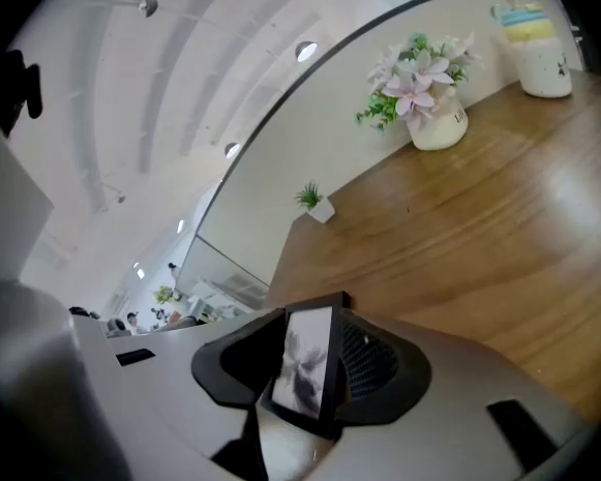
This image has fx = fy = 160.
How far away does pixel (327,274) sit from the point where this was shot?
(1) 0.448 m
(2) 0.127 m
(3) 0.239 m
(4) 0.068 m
3
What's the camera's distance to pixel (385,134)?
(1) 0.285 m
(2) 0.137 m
1
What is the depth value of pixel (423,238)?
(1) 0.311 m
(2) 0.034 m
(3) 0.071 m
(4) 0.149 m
4
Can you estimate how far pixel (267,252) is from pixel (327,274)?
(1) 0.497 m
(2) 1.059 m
1
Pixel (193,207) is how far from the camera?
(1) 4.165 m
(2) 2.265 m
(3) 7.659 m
1
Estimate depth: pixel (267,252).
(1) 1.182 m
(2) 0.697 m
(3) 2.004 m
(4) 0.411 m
2
